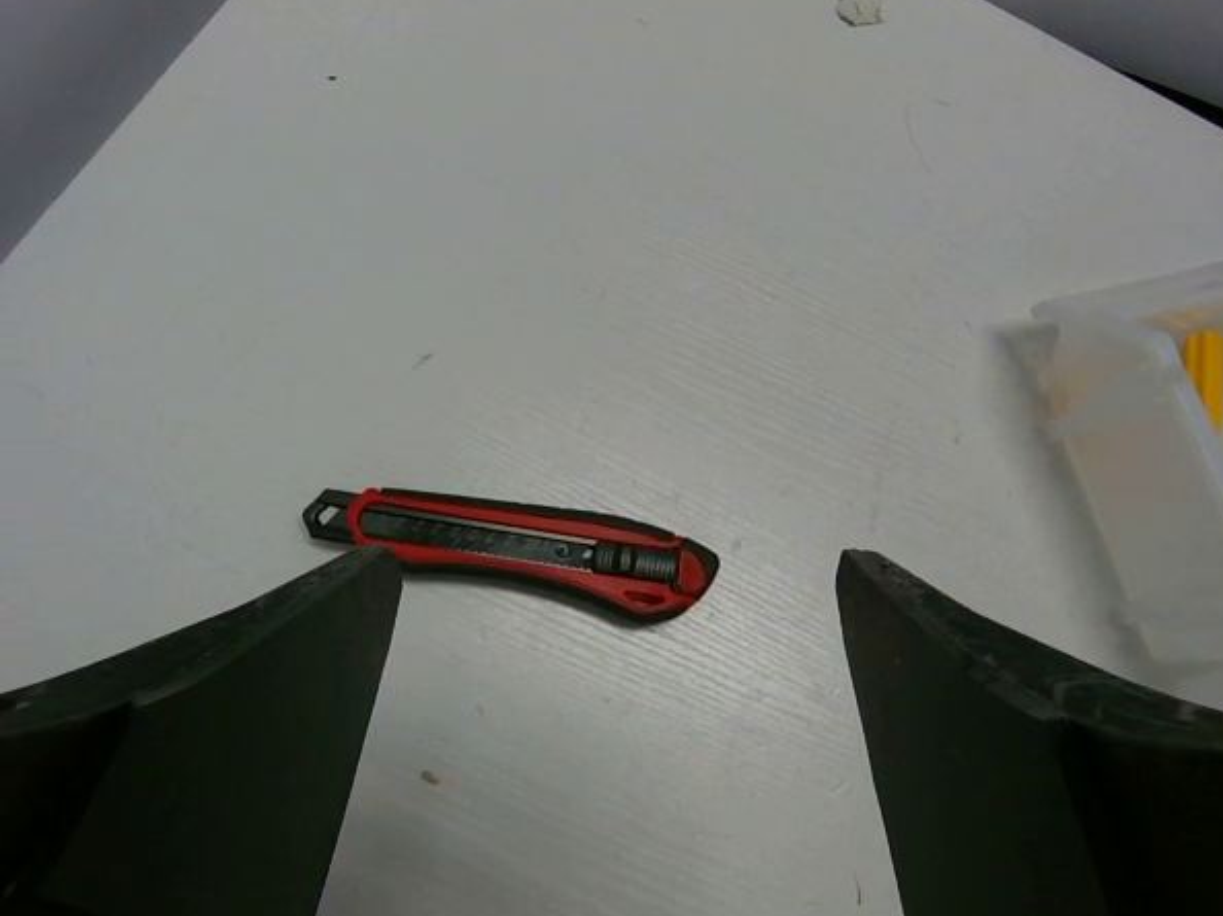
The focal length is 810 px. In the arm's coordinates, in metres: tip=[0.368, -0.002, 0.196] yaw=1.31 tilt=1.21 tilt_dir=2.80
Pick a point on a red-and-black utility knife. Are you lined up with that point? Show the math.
Red-and-black utility knife: at (633, 567)
Spot straight below the gripper: (535, 661)
Offset right in the image ≈ 0.034 m
Offset up in the image ≈ 0.034 m
Image right, in the arm's axes = (cos(yaw), sin(yaw)) = (cos(1.31), sin(1.31)) = (0.258, 0.966)
Image up, in the arm's axes = (-sin(yaw), cos(yaw)) = (-0.966, 0.258)
Move = offset right × image right + offset up × image up = 0.034 × (0.258, 0.966) + 0.034 × (-0.966, 0.258) = (-0.024, 0.042) m
Goal = tip + move = (0.368, -0.002) + (-0.024, 0.042) = (0.344, 0.040) m
Length of the move = √((-0.024)² + 0.042²) = 0.048 m
Lined up (within 0.02 m)? 0.048 ≥ 0.02, so no
